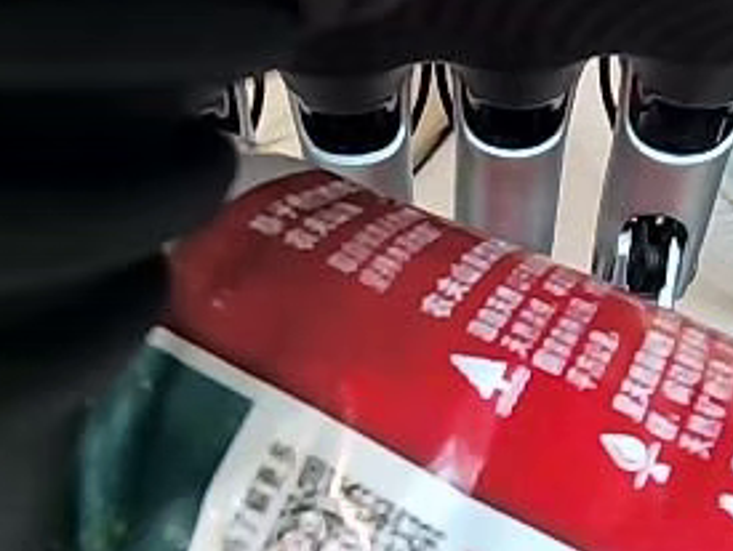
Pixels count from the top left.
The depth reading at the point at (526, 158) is 129 mm.
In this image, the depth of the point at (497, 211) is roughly 138 mm.
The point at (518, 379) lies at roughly 76 mm from the camera.
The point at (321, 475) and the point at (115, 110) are 37 mm apart.
